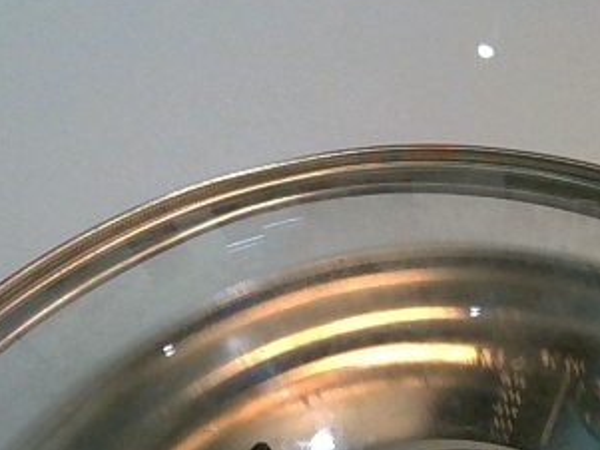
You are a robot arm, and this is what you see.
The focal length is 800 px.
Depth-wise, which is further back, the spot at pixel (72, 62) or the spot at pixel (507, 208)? The spot at pixel (72, 62)
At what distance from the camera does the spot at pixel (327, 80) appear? Roughly 0.479 m
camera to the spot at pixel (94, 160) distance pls Roughly 0.451 m
